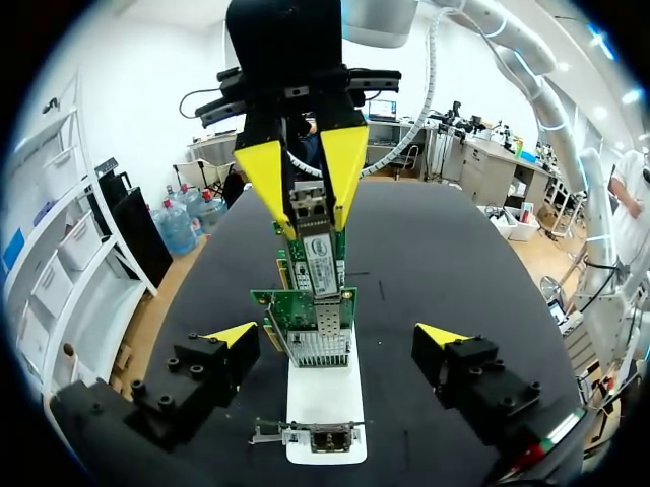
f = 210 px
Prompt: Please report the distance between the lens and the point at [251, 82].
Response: Estimated at 10.1cm.

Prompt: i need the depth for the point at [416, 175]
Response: About 259.5cm.

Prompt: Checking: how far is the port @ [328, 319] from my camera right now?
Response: 13.1cm from the camera.

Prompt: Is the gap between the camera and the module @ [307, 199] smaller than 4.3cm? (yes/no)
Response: no

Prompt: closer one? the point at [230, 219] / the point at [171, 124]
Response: The point at [230, 219], it seems.

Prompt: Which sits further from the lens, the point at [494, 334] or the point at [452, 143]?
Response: The point at [452, 143] lies farther out.

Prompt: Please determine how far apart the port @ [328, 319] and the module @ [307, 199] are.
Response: approx 8.1cm

